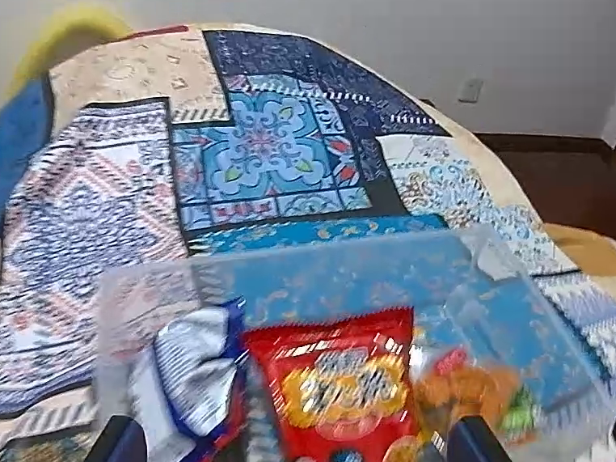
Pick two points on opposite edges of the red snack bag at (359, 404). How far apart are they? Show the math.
Real size ≈ 7.2 cm
Edge pixels: (276, 418), (414, 396)
Size in pixels = √((414 - 276)² + (418 - 396)²) = 140 px
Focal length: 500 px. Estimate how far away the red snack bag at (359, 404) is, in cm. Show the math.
Depth = focal length · real size / size in pixels = 500 · 7.2 / 140 = 25.7 cm
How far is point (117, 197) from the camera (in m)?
0.435
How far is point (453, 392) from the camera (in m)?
0.264
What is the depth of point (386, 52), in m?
1.399
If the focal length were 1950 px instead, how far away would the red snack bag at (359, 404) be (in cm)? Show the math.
Depth = focal length · real size / size in pixels = 1950 · 7.2 / 140 = 100.3 cm
